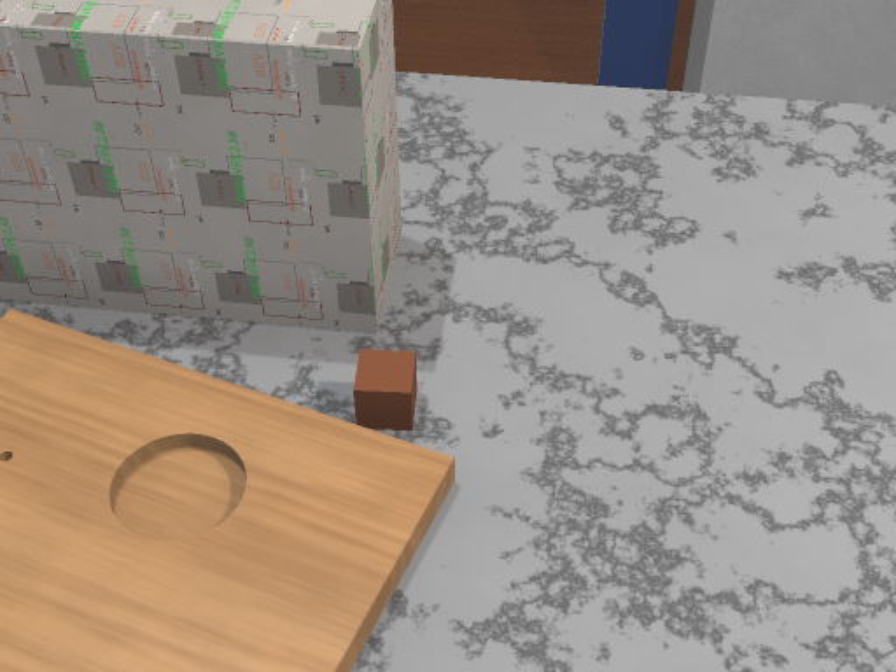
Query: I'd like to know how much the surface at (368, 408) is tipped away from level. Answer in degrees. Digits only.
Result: 90
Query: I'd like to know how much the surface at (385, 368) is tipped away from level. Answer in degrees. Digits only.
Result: 0
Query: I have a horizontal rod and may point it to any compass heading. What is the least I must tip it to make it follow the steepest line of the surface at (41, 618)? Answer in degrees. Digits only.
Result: 0
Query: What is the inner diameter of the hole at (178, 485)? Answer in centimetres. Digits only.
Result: 5
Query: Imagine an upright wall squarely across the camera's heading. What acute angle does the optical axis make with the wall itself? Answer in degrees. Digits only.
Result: 45
